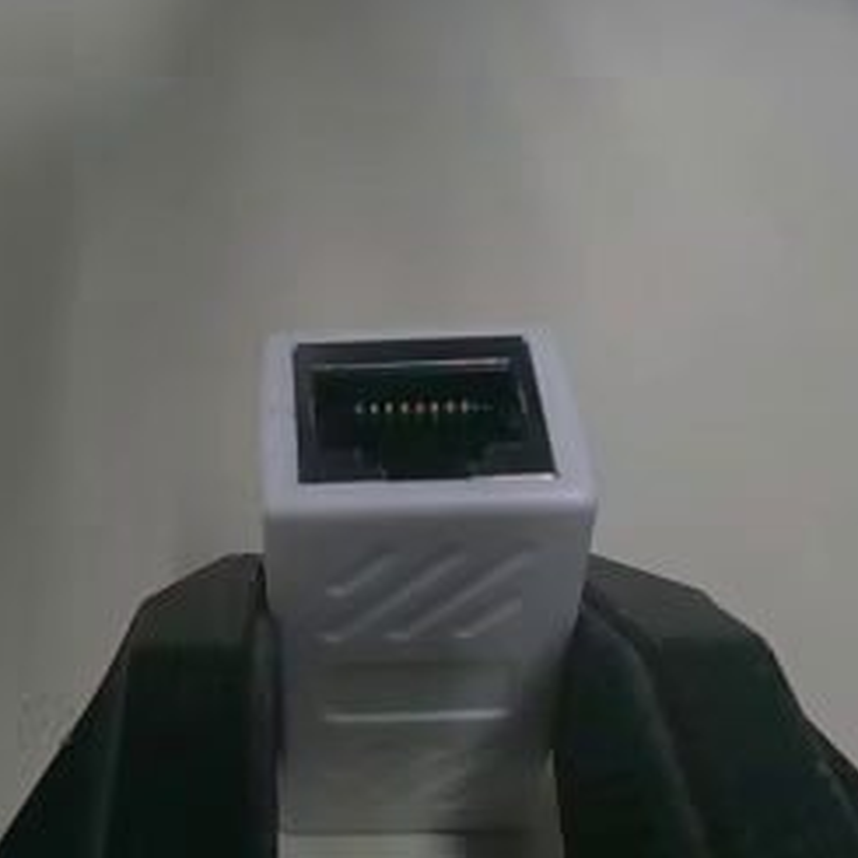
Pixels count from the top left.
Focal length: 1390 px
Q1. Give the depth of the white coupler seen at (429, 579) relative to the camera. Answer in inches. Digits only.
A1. 3.3

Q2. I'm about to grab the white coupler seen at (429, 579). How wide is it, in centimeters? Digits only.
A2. 1.9

